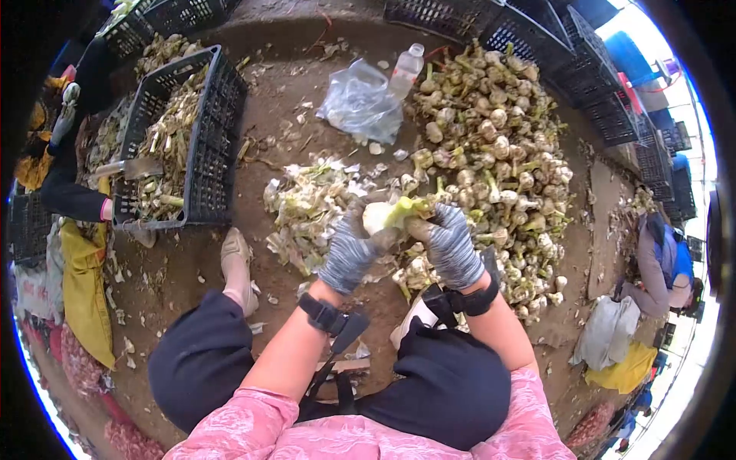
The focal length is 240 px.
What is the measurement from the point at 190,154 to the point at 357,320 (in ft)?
1.41

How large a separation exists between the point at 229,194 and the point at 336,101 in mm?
373

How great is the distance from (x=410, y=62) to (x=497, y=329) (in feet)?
1.89

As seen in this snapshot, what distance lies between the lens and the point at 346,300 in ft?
2.02

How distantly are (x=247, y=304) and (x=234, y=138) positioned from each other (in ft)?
1.45

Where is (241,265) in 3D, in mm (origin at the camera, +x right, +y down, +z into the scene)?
(-303, 56, 515)

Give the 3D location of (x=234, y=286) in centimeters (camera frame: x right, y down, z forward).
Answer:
(-30.1, 10.0, 47.5)

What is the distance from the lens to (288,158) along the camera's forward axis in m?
0.57

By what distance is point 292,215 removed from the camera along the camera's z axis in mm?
541

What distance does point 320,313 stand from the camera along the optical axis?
283mm

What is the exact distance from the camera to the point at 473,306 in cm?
27.9

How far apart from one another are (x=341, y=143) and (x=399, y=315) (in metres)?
0.49

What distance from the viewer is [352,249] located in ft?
0.95

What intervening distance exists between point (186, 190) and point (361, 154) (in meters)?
0.44

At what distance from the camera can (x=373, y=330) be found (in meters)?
0.62

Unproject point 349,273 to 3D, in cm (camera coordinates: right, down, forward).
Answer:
(-2.1, 3.8, 29.0)

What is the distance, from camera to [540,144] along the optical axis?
1.531 ft

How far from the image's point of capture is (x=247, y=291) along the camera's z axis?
513mm
